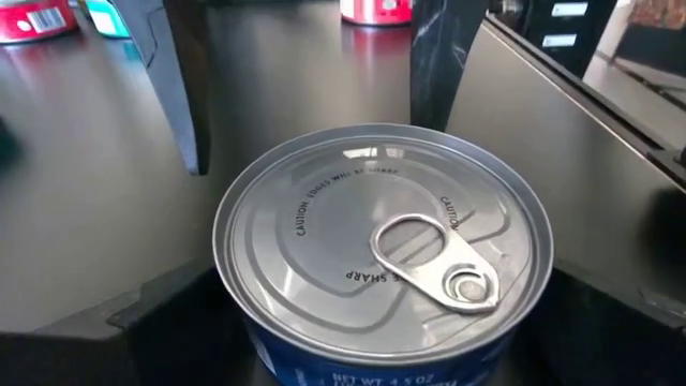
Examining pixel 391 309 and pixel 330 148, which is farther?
pixel 330 148

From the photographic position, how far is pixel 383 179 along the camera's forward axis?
3.86 inches

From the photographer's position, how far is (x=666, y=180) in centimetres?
14.7

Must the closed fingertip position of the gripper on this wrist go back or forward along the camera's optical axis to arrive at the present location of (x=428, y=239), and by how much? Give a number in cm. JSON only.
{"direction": "back", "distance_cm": 2.6}

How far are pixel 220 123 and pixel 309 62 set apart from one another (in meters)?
0.103

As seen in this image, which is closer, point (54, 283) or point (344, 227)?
point (344, 227)

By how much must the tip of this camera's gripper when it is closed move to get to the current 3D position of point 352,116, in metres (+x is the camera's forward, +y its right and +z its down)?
(0.091, -0.007, -0.065)

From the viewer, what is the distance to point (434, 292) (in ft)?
0.238

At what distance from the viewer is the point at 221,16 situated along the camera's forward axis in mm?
393

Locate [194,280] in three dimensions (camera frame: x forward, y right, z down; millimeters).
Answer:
(78, -34, 19)

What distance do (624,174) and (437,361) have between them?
143mm

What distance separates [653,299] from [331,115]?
165 mm

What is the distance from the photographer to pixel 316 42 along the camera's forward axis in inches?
12.14

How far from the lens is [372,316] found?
70 mm

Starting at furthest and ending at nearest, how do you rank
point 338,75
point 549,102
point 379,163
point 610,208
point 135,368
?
point 338,75 > point 549,102 > point 610,208 > point 379,163 > point 135,368

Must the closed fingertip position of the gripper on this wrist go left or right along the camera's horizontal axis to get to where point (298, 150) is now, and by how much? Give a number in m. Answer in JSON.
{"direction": "left", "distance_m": 0.025}

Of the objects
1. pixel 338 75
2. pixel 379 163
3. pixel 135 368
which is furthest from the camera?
pixel 338 75

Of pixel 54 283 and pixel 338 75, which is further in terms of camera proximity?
pixel 338 75

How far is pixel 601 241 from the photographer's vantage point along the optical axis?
0.123 meters

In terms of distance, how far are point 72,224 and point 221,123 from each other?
8.9 centimetres

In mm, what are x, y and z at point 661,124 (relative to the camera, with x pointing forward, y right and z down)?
(1735, 1596, -362)

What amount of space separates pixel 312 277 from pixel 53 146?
19.3cm

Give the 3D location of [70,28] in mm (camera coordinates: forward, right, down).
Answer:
(357, -286, -175)

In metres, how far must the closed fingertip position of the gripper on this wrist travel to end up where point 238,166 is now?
0.089

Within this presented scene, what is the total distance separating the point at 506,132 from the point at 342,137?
0.367ft

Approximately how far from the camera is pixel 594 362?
74 millimetres

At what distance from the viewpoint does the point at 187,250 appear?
12.7cm
